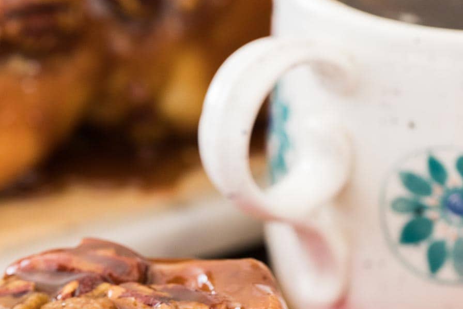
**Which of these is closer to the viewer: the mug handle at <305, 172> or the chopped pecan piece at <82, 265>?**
chopped pecan piece

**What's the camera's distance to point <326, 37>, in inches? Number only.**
16.5

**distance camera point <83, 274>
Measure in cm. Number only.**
37.3

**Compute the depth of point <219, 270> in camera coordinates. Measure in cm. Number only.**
37.3

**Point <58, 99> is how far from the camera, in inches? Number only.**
19.2

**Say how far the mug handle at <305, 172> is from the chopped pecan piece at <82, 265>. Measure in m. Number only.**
0.083

